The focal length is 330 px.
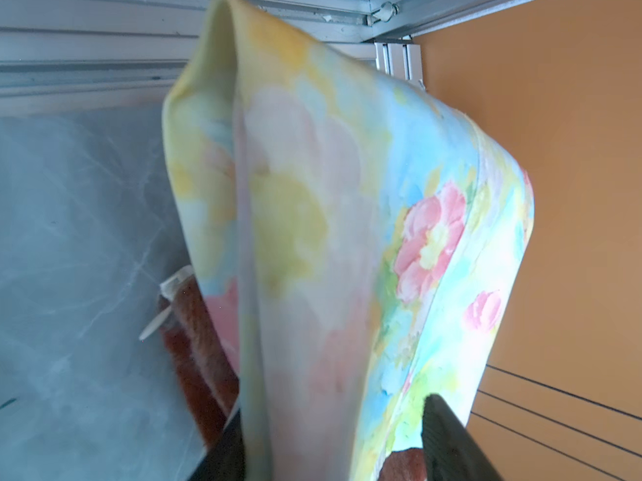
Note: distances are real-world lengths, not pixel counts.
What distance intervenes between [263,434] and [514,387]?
1.206 ft

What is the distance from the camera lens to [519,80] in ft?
0.805

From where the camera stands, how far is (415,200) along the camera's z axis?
3.87 inches

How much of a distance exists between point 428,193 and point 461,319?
111 mm

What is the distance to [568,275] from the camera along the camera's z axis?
269 mm

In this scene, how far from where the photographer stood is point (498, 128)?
0.268 m

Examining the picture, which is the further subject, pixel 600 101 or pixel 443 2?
pixel 443 2

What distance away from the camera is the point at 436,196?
0.354ft

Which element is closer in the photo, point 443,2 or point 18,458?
point 18,458

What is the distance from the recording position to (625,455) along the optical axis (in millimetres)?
287

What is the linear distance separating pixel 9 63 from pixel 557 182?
323mm

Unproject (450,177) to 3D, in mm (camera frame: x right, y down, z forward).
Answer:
(46, -21, 112)

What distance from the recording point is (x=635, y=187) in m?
0.218

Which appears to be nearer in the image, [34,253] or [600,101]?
[34,253]

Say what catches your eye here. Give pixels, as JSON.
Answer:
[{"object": "pastel floral skirt", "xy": [333, 223]}]

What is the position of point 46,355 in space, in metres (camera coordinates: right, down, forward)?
(-0.089, 0.035, 0.116)

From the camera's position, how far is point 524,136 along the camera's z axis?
257 millimetres

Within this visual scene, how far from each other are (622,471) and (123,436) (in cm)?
41.2
